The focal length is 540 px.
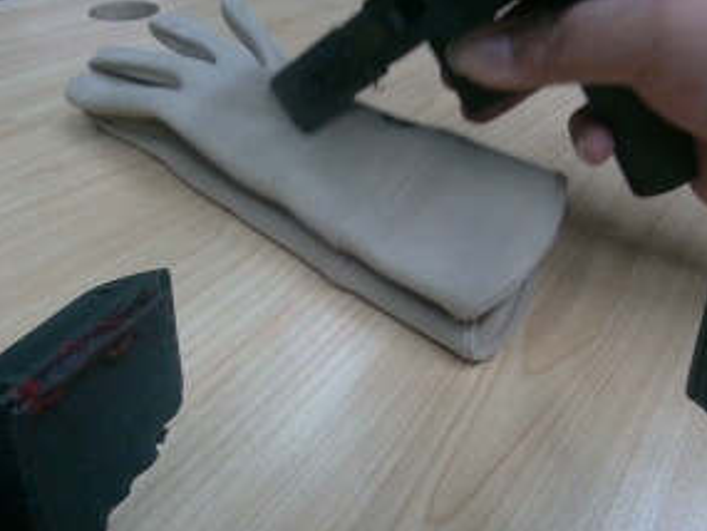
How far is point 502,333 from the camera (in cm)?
18.0

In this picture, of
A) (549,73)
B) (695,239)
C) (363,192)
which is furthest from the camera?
(695,239)

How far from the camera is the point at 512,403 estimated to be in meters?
0.160

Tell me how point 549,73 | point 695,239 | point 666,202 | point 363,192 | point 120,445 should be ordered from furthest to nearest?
1. point 666,202
2. point 695,239
3. point 363,192
4. point 549,73
5. point 120,445

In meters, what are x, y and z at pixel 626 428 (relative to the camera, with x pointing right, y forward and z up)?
(0.081, 0.154, -0.048)

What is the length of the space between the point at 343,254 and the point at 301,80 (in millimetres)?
65

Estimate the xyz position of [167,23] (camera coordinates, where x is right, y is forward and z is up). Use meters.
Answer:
(-0.084, 0.252, 0.110)

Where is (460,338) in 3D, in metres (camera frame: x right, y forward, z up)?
(0.035, 0.172, -0.024)

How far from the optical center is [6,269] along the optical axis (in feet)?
0.664

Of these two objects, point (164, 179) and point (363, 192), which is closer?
point (363, 192)

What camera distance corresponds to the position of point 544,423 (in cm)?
15.5

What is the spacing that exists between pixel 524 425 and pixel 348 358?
0.189 feet

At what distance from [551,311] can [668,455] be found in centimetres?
6.0

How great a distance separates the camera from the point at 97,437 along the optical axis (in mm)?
69

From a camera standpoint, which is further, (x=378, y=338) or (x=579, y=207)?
(x=579, y=207)

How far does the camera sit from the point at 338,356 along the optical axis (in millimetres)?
174

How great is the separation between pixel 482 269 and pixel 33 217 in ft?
0.595

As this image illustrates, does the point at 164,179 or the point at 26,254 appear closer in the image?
the point at 26,254

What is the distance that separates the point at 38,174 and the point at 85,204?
0.116 feet

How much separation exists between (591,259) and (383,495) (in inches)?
5.09

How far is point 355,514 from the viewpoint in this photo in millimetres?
136

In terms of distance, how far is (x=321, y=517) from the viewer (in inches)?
5.32

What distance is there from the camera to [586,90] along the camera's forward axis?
176 mm
